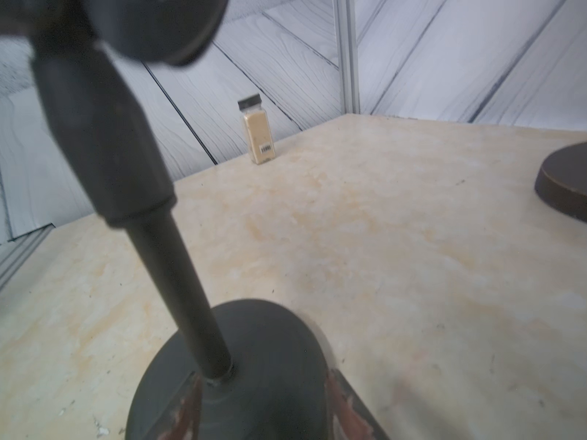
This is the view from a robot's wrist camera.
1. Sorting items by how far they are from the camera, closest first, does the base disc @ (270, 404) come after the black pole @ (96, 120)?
yes
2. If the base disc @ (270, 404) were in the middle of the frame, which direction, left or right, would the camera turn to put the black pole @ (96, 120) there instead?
left
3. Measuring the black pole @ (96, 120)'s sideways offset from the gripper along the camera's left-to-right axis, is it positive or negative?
negative
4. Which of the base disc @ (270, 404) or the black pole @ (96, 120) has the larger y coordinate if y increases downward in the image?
the base disc
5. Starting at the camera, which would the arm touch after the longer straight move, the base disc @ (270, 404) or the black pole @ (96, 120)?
the base disc
